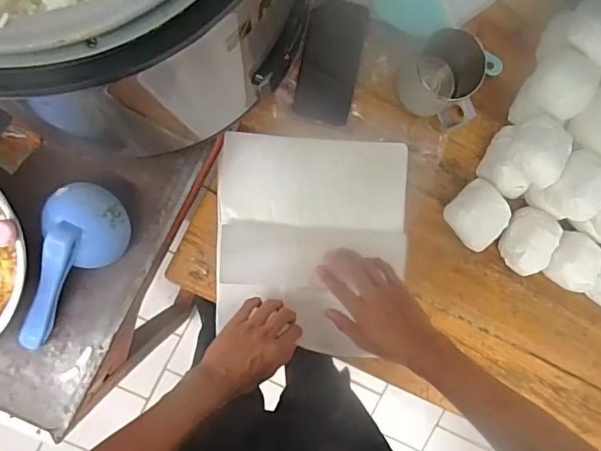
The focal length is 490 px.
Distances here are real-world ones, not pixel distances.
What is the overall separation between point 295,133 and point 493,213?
0.28 meters

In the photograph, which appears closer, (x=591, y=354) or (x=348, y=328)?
(x=348, y=328)

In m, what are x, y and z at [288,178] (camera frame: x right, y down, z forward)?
(-0.015, -0.062, 0.672)

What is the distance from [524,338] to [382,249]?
25.6 cm

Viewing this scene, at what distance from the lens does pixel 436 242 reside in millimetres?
685

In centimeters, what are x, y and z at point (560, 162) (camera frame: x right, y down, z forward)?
(33.2, -8.0, 61.4)

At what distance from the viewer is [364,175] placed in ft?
2.21

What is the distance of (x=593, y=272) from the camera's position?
661 mm

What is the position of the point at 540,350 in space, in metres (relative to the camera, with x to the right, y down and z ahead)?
(0.358, 0.186, 0.697)

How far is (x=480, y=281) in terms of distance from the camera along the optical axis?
0.69 metres

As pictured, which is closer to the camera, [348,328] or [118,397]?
[348,328]

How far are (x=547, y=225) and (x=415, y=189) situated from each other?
186mm

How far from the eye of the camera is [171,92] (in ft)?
1.70

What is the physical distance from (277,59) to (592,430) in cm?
69.1

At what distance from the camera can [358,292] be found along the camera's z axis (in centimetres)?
59.7

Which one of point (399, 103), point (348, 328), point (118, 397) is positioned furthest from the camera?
point (118, 397)

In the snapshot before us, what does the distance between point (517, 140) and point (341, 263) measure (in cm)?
28.1

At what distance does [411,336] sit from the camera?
55.1cm

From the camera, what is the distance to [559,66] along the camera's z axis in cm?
60.7

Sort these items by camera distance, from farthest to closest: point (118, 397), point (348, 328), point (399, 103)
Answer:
1. point (118, 397)
2. point (399, 103)
3. point (348, 328)

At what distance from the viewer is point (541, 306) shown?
27.23 inches

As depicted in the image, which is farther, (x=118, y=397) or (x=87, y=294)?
(x=118, y=397)

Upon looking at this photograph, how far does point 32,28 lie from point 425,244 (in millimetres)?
523
